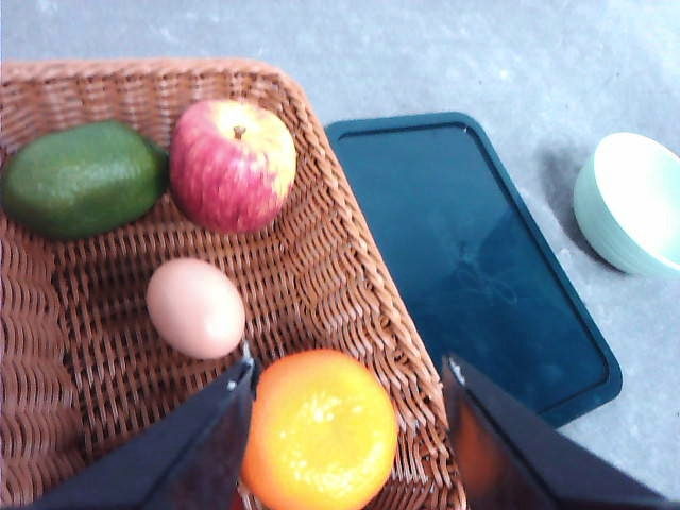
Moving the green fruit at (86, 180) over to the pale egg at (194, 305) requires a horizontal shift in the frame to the right.
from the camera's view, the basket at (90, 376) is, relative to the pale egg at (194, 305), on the left.
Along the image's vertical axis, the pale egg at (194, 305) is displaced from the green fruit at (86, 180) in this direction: down.
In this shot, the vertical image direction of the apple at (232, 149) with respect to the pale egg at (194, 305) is up.
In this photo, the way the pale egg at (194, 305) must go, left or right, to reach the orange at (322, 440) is right.
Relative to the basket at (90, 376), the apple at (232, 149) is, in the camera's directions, 69 mm right, 118 mm up and 8 mm forward.
